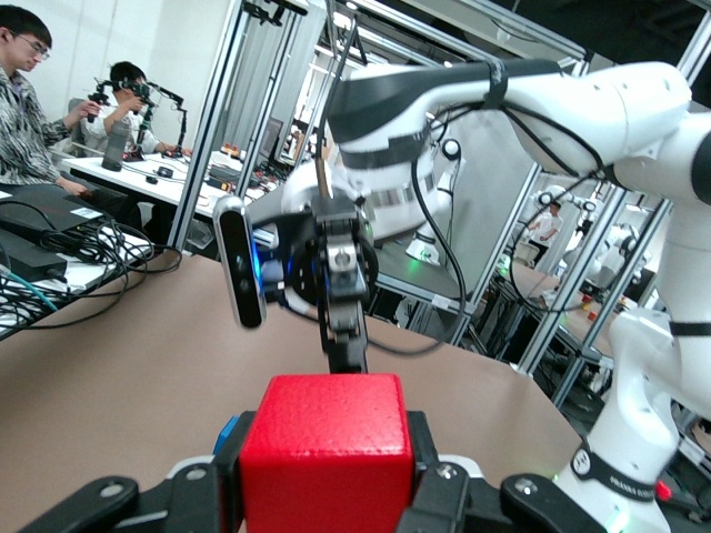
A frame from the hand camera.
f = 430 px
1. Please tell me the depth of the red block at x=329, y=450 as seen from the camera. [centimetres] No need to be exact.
12
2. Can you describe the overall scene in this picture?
The photo shows a robotics lab with white robot arms mounted around metal frames and a brown tabletop in the middle. A red block is in the foreground by the black gripper. Two people sit at a white table in the upper left, and more robot arms and another person are visible in the background.
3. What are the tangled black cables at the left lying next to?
Black electronic boxes
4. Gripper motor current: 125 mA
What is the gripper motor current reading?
The gripper motor current is 125 mA.
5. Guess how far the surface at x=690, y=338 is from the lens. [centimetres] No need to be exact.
57
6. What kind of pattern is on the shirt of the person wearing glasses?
A mottled black-and-white pattern
